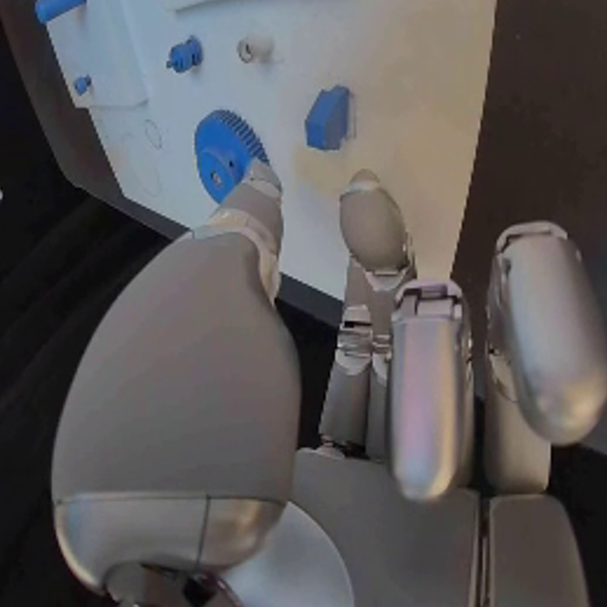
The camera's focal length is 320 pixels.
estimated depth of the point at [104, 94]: 23.7 cm
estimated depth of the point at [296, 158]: 19.1 cm
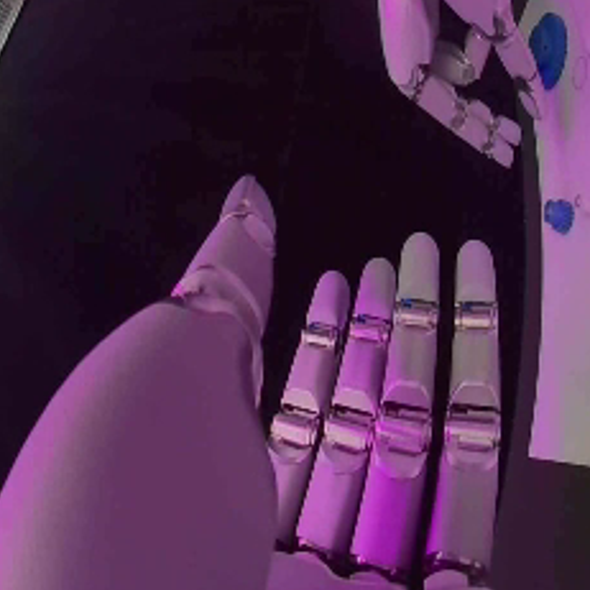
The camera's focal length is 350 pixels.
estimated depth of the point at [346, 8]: 76.1 cm
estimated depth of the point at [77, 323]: 66.2 cm
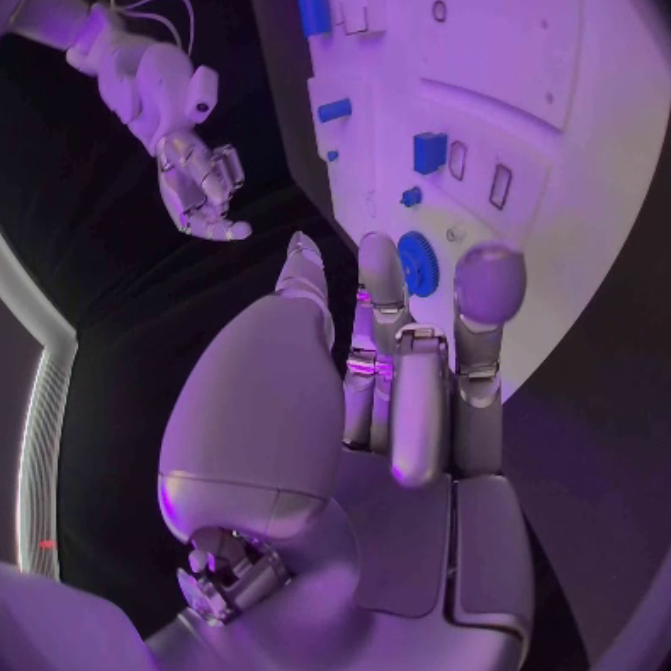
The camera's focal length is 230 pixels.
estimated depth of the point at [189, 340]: 75.8 cm
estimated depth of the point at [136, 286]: 96.8 cm
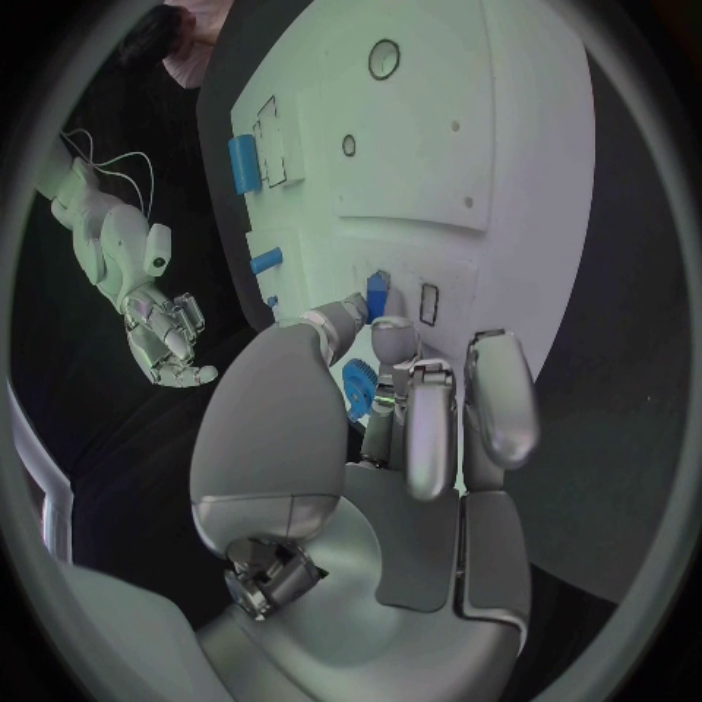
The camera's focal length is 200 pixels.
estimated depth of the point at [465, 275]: 10.5 cm
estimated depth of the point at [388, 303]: 15.6 cm
